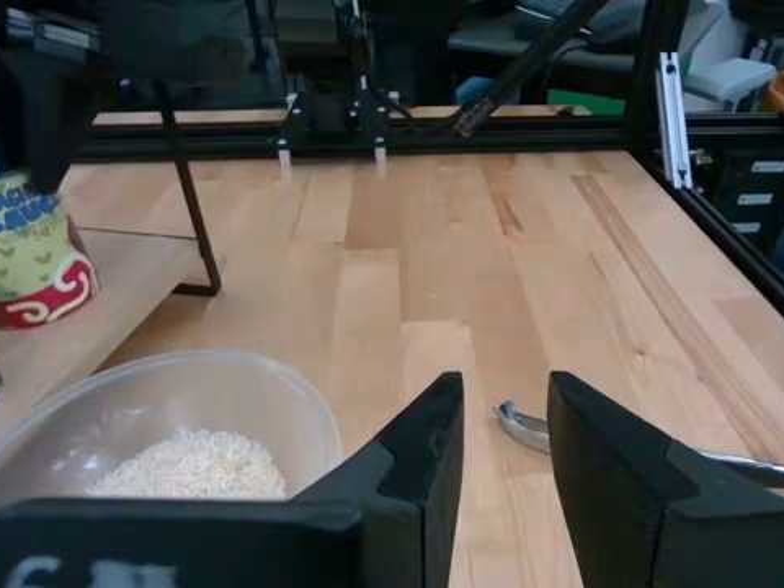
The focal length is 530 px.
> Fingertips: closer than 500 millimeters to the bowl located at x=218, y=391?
yep
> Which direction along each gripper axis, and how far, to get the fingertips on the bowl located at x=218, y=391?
left: 134 millimeters / down: 83 millimeters / forward: 145 millimeters
